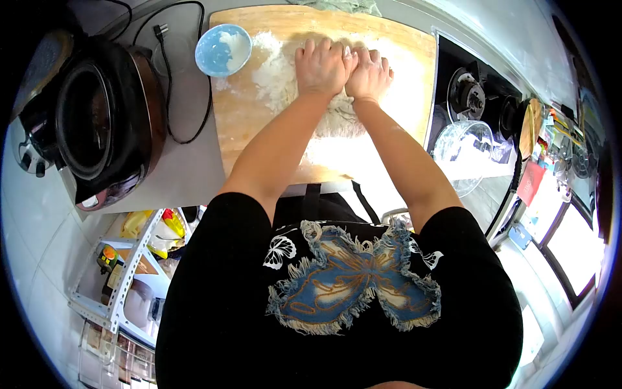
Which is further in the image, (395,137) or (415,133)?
(415,133)

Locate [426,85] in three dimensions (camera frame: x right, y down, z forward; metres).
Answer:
(0.330, -0.298, 0.421)

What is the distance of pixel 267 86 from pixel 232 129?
0.413ft

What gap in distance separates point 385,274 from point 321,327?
0.092 m

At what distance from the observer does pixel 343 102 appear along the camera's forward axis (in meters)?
0.366

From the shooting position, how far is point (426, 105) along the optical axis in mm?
453

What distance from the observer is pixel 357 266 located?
0.177 metres

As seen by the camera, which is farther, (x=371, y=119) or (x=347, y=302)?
(x=371, y=119)

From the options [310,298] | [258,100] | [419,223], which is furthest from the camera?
[258,100]

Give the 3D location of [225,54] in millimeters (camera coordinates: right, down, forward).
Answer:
(-172, -289, 316)

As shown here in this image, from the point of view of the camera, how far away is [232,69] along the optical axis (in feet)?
1.059

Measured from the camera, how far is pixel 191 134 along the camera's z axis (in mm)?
409

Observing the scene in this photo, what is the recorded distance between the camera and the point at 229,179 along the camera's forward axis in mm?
239

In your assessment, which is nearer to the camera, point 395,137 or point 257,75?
point 395,137

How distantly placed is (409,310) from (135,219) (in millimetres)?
903

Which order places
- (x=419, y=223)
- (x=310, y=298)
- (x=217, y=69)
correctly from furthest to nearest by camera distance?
(x=217, y=69) > (x=419, y=223) > (x=310, y=298)

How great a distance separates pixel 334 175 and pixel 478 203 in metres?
1.625

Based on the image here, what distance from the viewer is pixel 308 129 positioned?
0.324 meters

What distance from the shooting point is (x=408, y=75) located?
41.6 cm

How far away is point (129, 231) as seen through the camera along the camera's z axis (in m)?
0.549

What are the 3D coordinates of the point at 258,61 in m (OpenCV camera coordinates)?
(-0.102, -0.276, 0.343)

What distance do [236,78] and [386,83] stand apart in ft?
1.030

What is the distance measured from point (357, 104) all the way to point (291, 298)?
363mm
